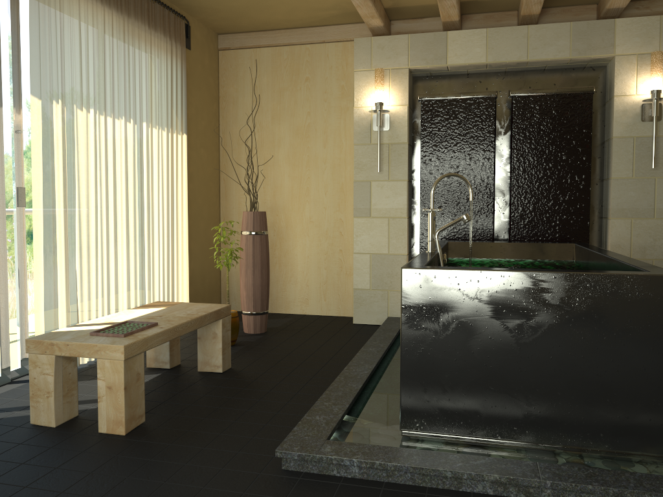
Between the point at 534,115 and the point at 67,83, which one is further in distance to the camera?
the point at 534,115

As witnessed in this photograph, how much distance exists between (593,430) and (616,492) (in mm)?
401

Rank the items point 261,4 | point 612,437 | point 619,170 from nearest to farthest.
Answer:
point 612,437 → point 619,170 → point 261,4

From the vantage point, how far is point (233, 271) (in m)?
5.57

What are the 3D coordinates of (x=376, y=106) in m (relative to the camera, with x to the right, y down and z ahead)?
(0.37, -1.09, 4.68)

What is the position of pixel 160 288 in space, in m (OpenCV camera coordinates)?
(-1.33, 0.38, 4.48)

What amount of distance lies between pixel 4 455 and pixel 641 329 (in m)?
2.57

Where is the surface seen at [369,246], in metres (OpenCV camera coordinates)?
(0.32, 0.06, 4.89)

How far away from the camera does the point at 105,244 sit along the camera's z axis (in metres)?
3.79

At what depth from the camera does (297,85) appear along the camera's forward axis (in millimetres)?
5306

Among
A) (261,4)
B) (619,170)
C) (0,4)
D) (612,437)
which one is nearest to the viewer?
(612,437)

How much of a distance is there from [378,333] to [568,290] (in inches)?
82.7

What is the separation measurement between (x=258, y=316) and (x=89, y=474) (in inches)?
96.0

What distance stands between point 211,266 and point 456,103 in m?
2.64

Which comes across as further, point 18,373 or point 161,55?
point 161,55

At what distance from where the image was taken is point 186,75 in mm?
4816

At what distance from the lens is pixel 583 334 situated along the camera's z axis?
7.41 feet

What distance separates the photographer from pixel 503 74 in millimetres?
4829

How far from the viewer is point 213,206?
5.43 metres

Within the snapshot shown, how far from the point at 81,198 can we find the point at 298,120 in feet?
7.60

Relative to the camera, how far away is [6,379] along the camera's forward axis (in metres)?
3.28

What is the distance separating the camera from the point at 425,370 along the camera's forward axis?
7.95 feet

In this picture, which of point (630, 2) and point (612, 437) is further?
point (630, 2)
